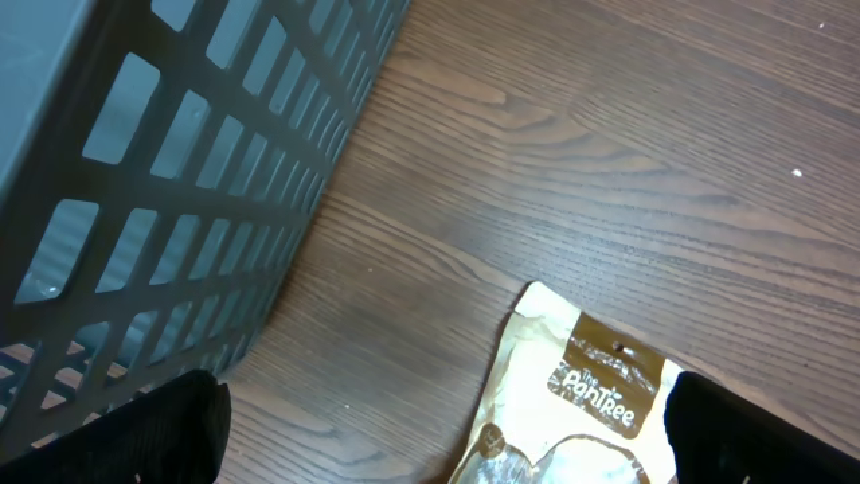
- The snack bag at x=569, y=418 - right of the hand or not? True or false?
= true
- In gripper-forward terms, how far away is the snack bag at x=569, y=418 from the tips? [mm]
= 147
